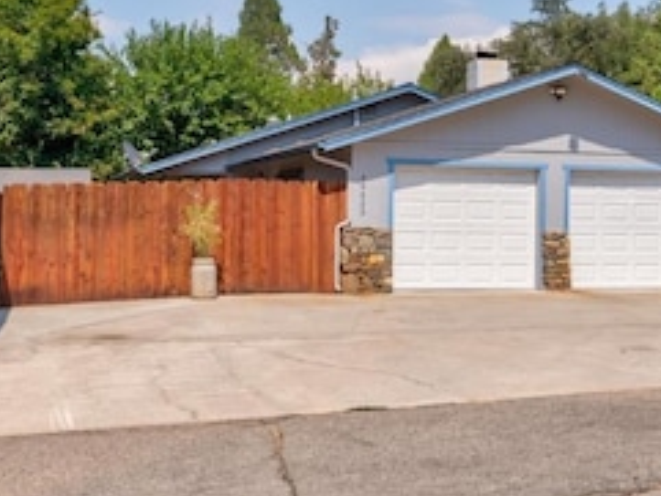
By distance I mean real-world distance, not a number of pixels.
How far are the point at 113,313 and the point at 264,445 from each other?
7117 mm

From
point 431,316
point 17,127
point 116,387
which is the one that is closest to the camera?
point 116,387

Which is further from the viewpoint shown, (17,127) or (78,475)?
(17,127)

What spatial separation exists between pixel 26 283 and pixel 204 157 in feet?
26.6

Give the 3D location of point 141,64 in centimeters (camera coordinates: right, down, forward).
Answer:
(-557, -541, 2911)

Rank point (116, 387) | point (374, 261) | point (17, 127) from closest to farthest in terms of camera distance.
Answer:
point (116, 387) → point (374, 261) → point (17, 127)

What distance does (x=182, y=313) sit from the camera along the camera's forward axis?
491 inches

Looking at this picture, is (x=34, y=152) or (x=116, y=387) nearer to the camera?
(x=116, y=387)

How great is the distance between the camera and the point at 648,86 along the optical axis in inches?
1160

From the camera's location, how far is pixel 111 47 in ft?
98.6

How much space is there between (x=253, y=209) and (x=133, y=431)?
29.7 feet

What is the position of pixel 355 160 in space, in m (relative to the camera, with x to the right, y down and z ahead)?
(0.37, -1.38, 15.67)

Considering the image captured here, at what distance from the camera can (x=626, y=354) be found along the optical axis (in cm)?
934

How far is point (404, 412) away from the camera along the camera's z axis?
264 inches

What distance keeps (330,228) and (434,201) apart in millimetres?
1828

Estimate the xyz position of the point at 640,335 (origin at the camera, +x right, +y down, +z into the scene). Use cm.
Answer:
(323, 91, 1072)

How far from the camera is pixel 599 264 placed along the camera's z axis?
55.6 ft

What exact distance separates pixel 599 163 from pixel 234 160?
7.89 metres

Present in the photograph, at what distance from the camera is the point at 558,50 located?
5312cm

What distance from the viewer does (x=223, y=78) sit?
28.7 metres

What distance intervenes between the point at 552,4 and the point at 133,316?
48.4 m

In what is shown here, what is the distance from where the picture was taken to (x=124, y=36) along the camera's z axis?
99.0 feet

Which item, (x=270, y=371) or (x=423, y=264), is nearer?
(x=270, y=371)
